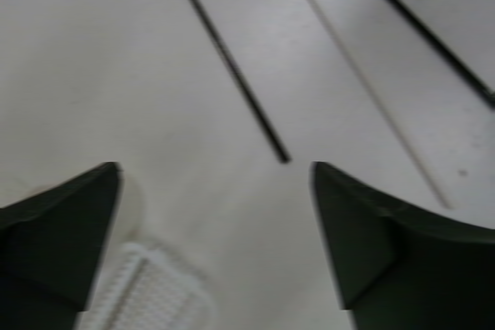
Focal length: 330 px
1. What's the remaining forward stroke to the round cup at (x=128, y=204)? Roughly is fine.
5 centimeters
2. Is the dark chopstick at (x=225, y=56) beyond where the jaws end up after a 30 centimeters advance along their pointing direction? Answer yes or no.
No
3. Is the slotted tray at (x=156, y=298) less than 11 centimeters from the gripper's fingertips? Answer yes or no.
No
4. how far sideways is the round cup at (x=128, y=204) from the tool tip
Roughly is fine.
8 centimeters to the left
